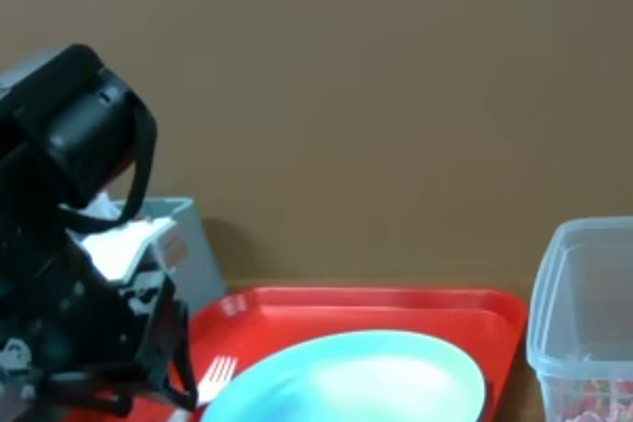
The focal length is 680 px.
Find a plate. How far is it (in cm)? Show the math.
Location: (342, 420)
Opposite edges: (202, 419), (476, 419)
Size in the image = 476 - 202 = 274 px
Actual size: about 18.0 cm
Distance = focal length * actual size / size in the image = 680 * 18.0 / 274 = 44.7 cm
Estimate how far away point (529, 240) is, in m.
0.600
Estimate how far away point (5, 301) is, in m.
0.336
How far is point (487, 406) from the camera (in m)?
0.445
